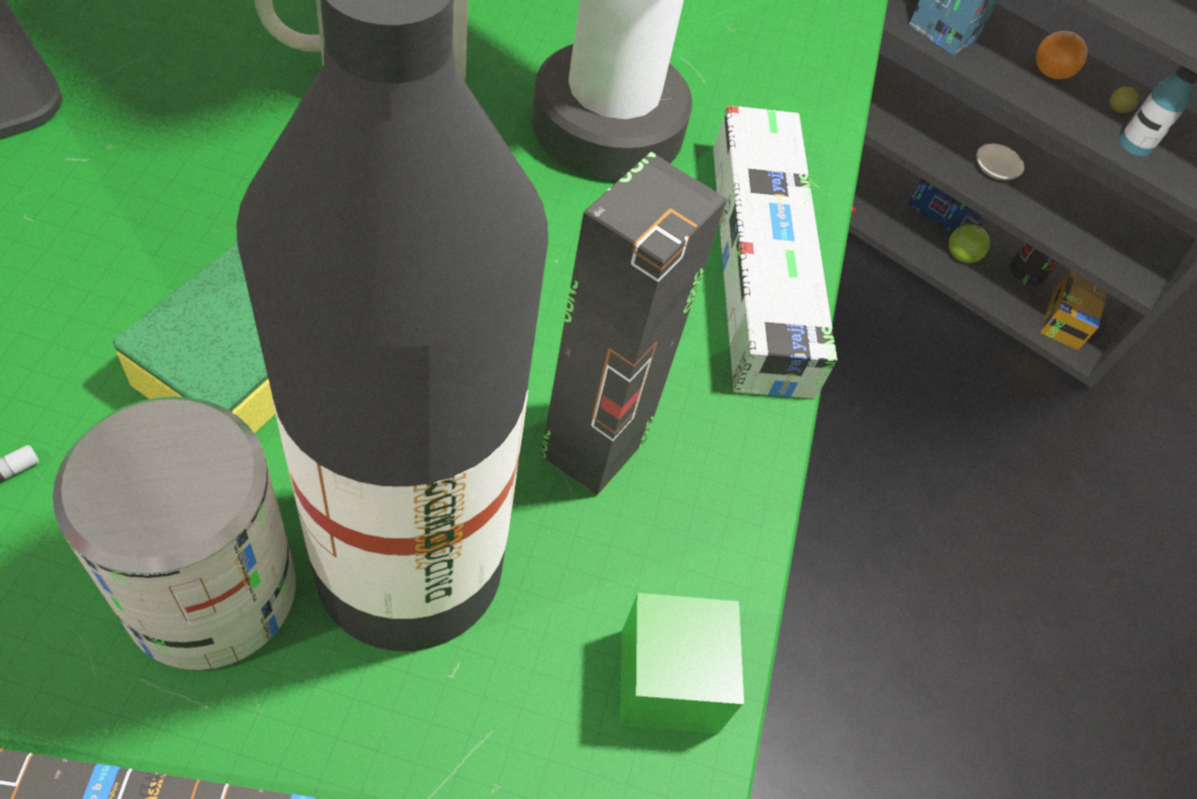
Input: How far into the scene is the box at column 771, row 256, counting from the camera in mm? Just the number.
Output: 576
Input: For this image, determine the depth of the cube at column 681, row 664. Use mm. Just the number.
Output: 431
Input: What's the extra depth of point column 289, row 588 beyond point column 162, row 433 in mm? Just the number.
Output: 67
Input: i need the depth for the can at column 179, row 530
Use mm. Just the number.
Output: 365
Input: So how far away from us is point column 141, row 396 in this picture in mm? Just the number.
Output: 517
